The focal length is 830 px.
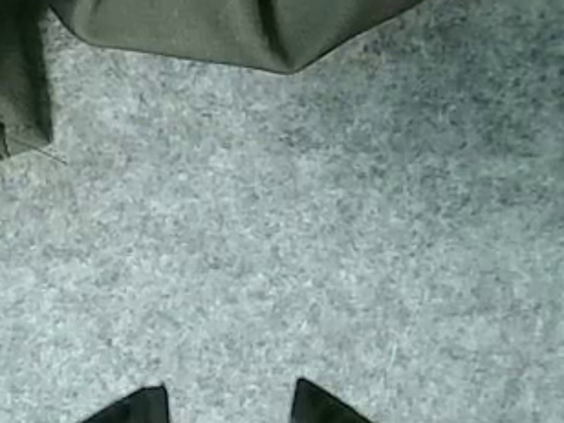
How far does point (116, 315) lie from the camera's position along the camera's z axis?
215 millimetres

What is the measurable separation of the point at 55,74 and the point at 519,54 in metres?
0.109

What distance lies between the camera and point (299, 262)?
213 mm

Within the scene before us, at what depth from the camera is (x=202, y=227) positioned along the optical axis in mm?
210

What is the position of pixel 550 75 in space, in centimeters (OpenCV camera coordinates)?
(6.3, -3.2, 20.6)

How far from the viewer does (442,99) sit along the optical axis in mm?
205

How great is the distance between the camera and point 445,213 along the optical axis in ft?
0.695

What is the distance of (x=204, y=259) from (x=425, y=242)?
0.056m

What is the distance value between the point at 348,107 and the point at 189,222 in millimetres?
48

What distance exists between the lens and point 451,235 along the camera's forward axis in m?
0.214

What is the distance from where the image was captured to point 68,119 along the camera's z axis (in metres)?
0.200

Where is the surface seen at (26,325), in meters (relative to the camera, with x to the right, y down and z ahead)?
(-0.068, 0.030, 0.215)

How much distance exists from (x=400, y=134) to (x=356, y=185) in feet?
0.052

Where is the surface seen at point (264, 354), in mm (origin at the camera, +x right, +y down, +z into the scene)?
(-5, 38, 222)

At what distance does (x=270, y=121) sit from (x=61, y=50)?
0.052 m

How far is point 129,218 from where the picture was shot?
0.683ft

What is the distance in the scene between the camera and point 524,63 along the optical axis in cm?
20.4
